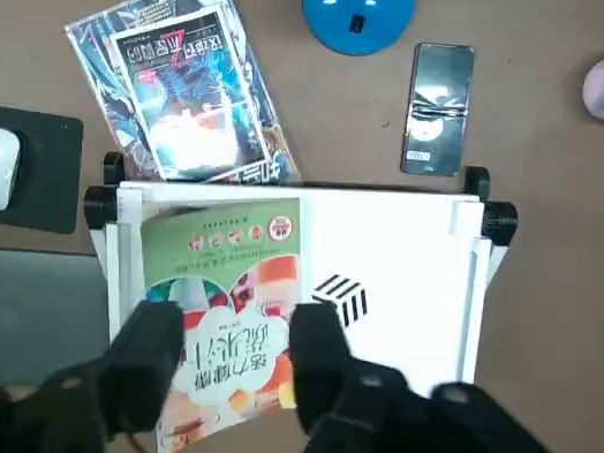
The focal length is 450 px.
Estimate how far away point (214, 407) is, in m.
0.465
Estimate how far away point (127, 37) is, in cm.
53.0
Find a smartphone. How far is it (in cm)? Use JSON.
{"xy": [442, 67], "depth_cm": 56.8}
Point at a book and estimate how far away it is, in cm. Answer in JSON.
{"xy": [224, 262], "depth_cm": 44.6}
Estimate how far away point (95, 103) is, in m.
0.594
